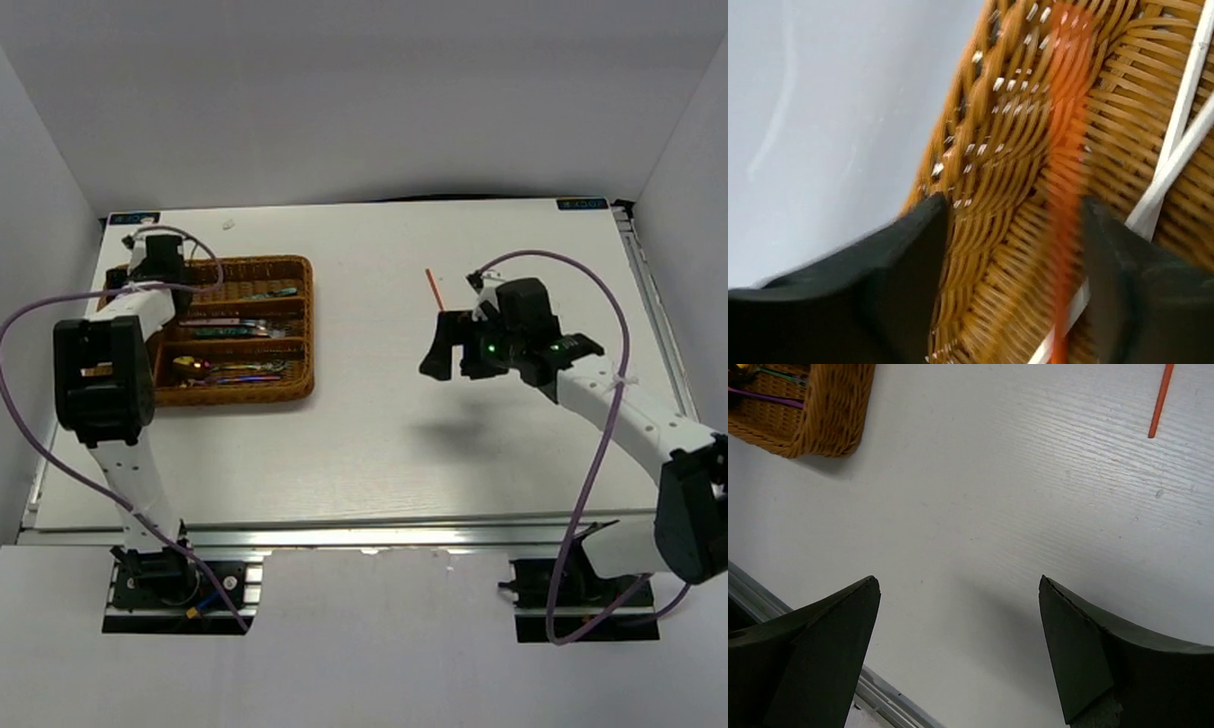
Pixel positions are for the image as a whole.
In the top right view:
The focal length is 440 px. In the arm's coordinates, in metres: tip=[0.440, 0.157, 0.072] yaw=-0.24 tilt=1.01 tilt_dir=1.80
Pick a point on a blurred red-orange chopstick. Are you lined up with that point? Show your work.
Blurred red-orange chopstick: pixel (1067, 161)
Going straight down, the gripper lands at: (1086, 190)
Error right in the image ≈ -0.010 m
Error up in the image ≈ 0.013 m
Image right, in the arm's axes = (cos(yaw), sin(yaw)) = (cos(-0.24), sin(-0.24)) = (0.971, -0.238)
Image up, in the arm's axes = (-sin(yaw), cos(yaw)) = (0.238, 0.971)
Move = error right × image right + error up × image up = -0.010 × (0.971, -0.238) + 0.013 × (0.238, 0.971) = (-0.007, 0.015) m
New position = tip + move = (0.440, 0.157) + (-0.007, 0.015) = (0.433, 0.172) m
Distance to move = √((-0.007)² + 0.015²) = 0.017 m
Lined up (within 0.02 m)? 0.017 < 0.02, so yes
